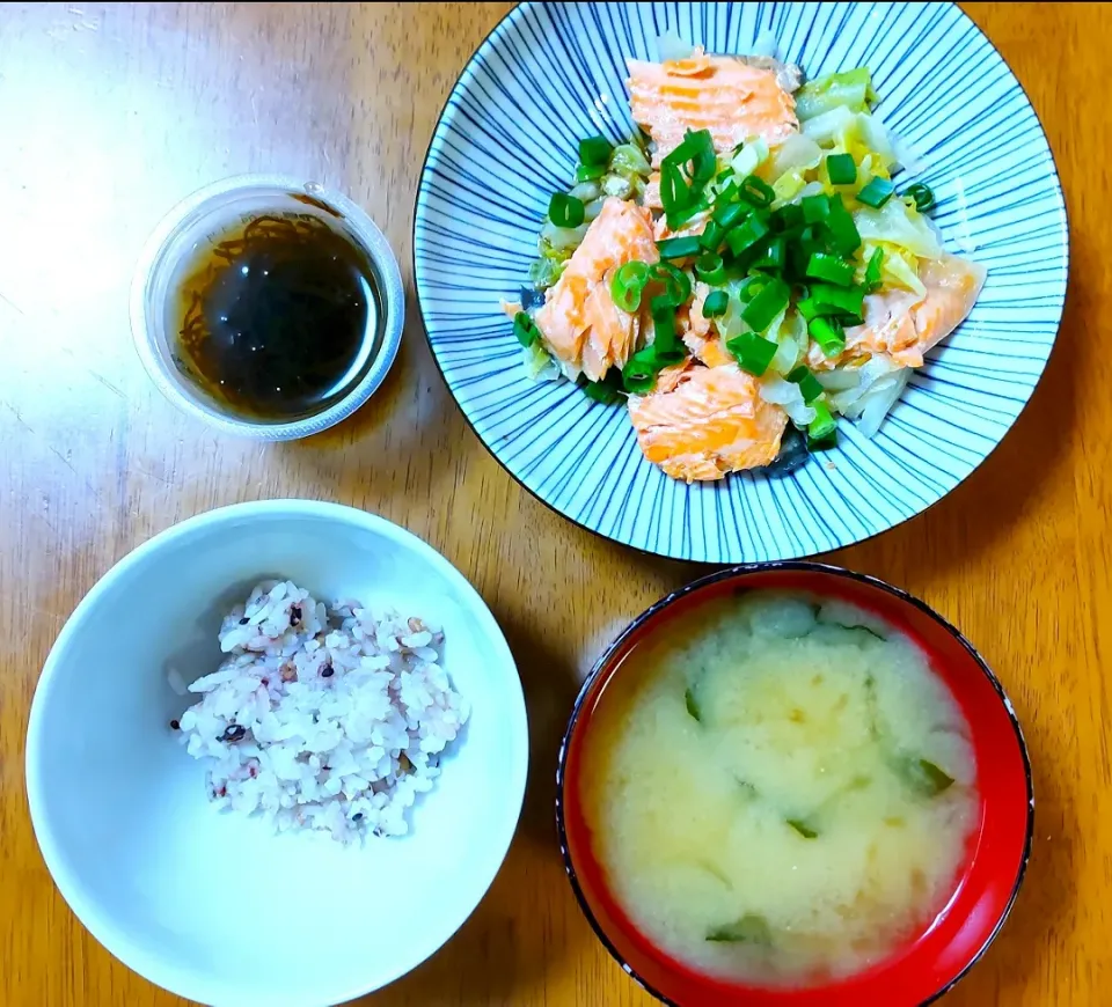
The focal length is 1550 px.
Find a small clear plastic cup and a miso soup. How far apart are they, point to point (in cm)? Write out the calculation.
Small clear plastic cup: at (210, 230), depth ≈ 40.0 cm
Miso soup: at (778, 787), depth ≈ 36.8 cm
Difference across the image ≈ 19.7 cm
Depth difference = 40.0 - 36.8 = 3.2 cm
Straight-line distance = √(difference across the image² + depth difference²) = √(19.7² + 3.2²) = 20.0 cm
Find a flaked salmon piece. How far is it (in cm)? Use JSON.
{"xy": [912, 315], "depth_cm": 38.2}
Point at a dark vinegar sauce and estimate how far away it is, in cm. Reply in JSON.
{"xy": [277, 317], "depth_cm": 40.0}
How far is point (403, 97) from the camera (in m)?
0.41
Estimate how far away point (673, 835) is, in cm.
36.7
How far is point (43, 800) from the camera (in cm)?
35.5
